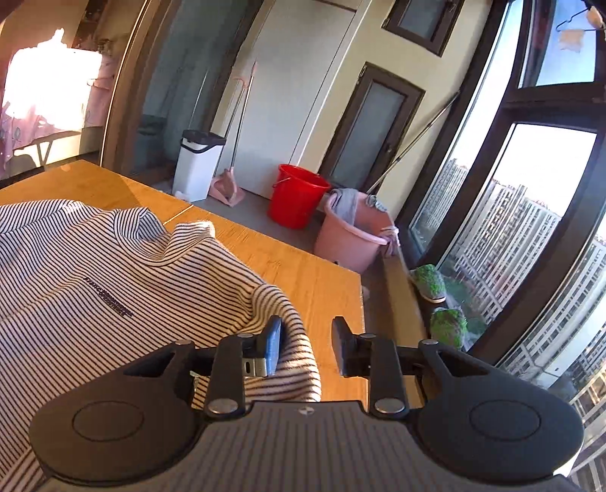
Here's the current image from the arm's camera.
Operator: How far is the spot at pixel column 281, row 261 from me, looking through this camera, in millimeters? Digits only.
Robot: 322
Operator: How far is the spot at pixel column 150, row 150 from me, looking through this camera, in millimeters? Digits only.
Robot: 1249
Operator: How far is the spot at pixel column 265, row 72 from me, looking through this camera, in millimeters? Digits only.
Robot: 1633
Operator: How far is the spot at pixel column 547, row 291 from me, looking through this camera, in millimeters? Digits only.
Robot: 521
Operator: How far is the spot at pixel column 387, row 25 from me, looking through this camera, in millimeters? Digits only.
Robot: 1366
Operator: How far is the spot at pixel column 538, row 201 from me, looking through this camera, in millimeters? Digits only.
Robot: 723
